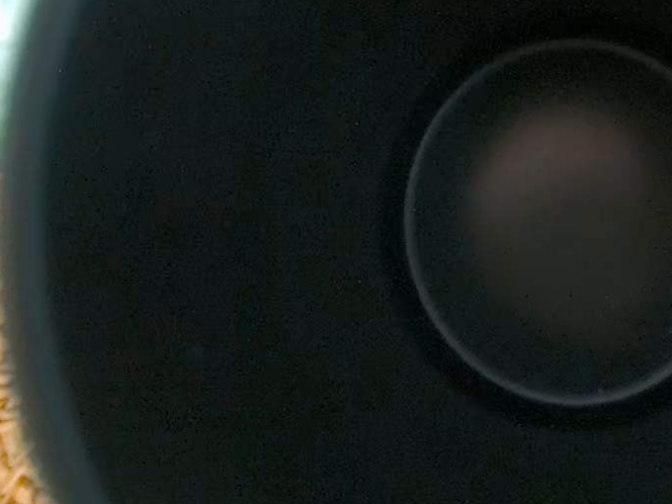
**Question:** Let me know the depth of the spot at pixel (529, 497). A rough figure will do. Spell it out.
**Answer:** One hundred one millimetres

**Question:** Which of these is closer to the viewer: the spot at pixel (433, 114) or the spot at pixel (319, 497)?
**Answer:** The spot at pixel (319, 497)

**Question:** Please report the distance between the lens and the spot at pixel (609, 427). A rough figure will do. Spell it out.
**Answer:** One hundred nineteen millimetres

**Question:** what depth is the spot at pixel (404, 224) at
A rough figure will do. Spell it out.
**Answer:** One hundred thirty-five millimetres

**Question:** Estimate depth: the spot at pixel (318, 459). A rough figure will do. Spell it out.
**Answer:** Ninety millimetres

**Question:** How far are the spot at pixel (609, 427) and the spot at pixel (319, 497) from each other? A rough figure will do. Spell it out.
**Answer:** Sixty-one millimetres

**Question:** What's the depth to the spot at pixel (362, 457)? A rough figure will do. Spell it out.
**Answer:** Ninety-five millimetres

